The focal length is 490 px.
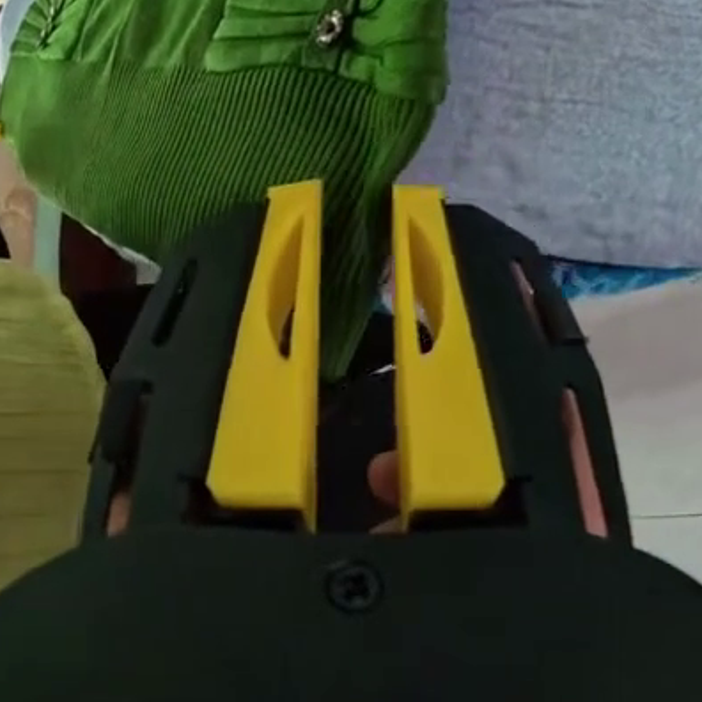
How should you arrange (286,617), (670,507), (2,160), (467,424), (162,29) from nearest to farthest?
(286,617) → (467,424) → (162,29) → (670,507) → (2,160)

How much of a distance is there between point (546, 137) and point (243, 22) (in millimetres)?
163

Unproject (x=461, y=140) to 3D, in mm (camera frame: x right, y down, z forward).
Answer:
(40, -74, 162)

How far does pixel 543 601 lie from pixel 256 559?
32 mm

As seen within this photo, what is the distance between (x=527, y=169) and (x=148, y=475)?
0.473ft

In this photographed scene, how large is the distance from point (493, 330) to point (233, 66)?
0.662 feet

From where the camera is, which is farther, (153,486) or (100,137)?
(100,137)

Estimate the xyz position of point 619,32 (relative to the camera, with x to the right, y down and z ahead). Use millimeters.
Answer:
(93, -102, 127)

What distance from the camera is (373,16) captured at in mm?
157

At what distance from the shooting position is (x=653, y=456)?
0.824 meters

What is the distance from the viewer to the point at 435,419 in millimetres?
74

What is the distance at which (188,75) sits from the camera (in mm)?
229

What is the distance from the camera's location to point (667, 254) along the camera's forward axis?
0.131 meters

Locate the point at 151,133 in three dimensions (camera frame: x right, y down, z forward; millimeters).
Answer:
(-117, -119, 249)

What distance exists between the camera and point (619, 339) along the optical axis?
83.2cm

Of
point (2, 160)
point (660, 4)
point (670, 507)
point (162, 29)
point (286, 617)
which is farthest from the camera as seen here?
point (2, 160)

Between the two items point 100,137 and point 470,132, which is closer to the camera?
point 470,132

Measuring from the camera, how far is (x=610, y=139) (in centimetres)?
13.5

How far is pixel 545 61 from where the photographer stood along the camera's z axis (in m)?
0.142

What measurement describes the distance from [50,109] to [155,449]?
0.387 metres

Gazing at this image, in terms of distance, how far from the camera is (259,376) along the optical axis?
0.255 feet

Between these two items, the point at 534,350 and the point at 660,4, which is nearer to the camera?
the point at 534,350

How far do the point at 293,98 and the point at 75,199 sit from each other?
198mm
